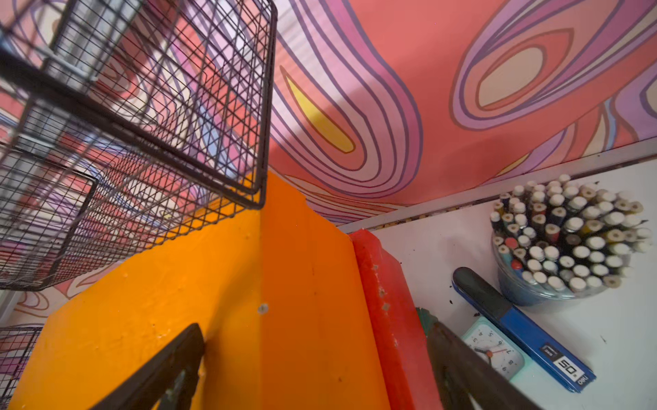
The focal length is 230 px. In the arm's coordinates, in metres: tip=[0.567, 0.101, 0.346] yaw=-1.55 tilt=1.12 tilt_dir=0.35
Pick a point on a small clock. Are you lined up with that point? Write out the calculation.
Small clock: at (492, 346)
Going straight down, the gripper lands at: (390, 346)
Error right in the image: about 0.060 m
Error up in the image: about 0.007 m
Image right, in the arm's axes = (cos(yaw), sin(yaw)) = (cos(-1.55), sin(-1.55)) = (0.021, -1.000)
Image up, in the arm's axes = (-sin(yaw), cos(yaw)) = (1.000, 0.021)
Move = error right * image right + error up * image up = 0.060 * (0.021, -1.000) + 0.007 * (1.000, 0.021) = (0.008, -0.060) m
New position = tip + move = (0.567, 0.101) + (0.008, -0.060) = (0.575, 0.041) m
Length of the move = sqrt(0.008^2 + (-0.060)^2) = 0.061 m
Lined up (within 0.02 m)? 0.061 >= 0.02, so no
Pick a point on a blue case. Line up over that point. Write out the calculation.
Blue case: at (516, 326)
Going straight down, the gripper lands at: (390, 346)
Error right in the image: about 0.089 m
Error up in the image: about 0.025 m
Image right, in the arm's axes = (cos(yaw), sin(yaw)) = (cos(-1.55), sin(-1.55)) = (0.021, -1.000)
Image up, in the arm's axes = (-sin(yaw), cos(yaw)) = (1.000, 0.021)
Move = error right * image right + error up * image up = 0.089 * (0.021, -1.000) + 0.025 * (1.000, 0.021) = (0.027, -0.088) m
New position = tip + move = (0.567, 0.101) + (0.027, -0.088) = (0.594, 0.013) m
Length of the move = sqrt(0.027^2 + (-0.088)^2) = 0.092 m
Lined up before moving (within 0.02 m)? 0.092 >= 0.02, so no
